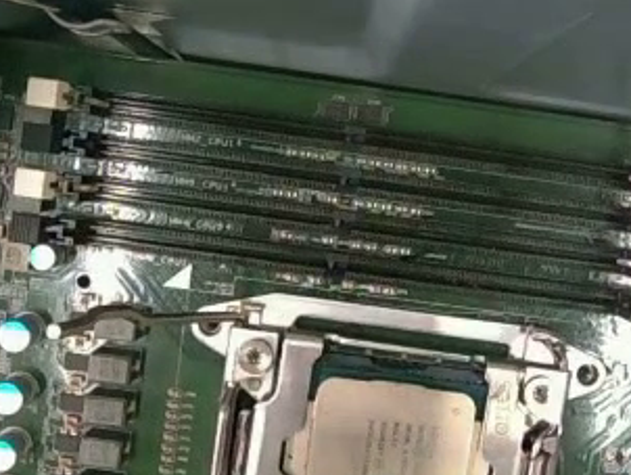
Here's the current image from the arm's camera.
range to the spot at pixel column 44, row 302: 20.9 cm
further back: the spot at pixel column 406, row 57 or the socket at column 245, row 430: The socket at column 245, row 430
depth to the cpu at column 377, row 434: 20.1 cm
